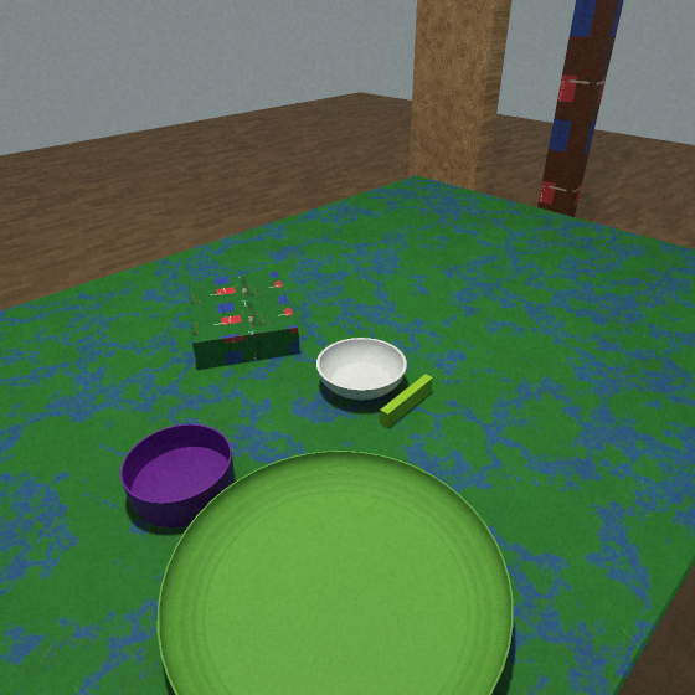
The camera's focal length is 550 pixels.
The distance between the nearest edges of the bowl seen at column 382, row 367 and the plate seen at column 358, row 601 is 74 millimetres.
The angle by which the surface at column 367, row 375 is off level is 0°.
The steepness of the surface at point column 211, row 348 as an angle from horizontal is 90°.
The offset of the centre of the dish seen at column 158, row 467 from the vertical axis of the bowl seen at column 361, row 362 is 198 millimetres.
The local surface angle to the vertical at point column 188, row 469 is 90°.
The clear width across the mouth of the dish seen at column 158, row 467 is 81 millimetres.
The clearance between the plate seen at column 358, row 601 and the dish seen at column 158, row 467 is 4 millimetres.
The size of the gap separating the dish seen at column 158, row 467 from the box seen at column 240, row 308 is 121 millimetres.
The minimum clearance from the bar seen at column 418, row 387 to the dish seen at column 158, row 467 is 136 millimetres.
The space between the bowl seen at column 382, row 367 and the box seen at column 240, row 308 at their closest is 43 millimetres.
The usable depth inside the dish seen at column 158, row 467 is 23 millimetres.
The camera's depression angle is 34°.
